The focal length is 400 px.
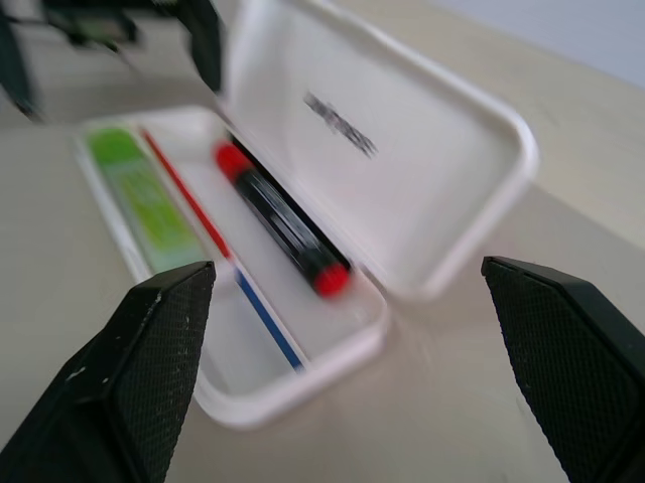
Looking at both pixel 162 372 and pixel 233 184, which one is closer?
pixel 162 372

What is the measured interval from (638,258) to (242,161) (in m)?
0.270

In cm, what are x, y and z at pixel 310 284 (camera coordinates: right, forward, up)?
(-0.3, 19.3, -2.2)

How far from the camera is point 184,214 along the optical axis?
216 mm

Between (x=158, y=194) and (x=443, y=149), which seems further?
(x=158, y=194)

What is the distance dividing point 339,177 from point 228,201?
0.223 ft

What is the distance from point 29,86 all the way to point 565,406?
8.19 inches

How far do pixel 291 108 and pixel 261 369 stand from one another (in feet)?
0.499

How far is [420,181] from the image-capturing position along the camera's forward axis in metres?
0.182

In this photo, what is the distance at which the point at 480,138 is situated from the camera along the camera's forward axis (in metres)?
0.162

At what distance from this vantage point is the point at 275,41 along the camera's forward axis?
240 mm

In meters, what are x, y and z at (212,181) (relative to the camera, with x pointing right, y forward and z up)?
(-0.065, 0.246, 0.036)

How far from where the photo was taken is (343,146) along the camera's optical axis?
0.212 meters

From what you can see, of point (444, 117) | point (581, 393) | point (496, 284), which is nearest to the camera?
point (581, 393)

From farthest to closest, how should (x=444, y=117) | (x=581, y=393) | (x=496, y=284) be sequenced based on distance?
(x=444, y=117)
(x=496, y=284)
(x=581, y=393)

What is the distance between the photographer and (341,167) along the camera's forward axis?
214mm

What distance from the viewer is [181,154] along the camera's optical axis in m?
0.261

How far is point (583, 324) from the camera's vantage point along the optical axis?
0.065 metres

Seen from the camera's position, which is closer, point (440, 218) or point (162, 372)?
point (162, 372)

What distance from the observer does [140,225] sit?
19.6 centimetres

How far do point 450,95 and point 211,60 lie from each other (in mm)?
120

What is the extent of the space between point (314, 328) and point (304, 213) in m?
0.065

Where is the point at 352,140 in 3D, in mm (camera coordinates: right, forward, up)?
(19, 208, 52)
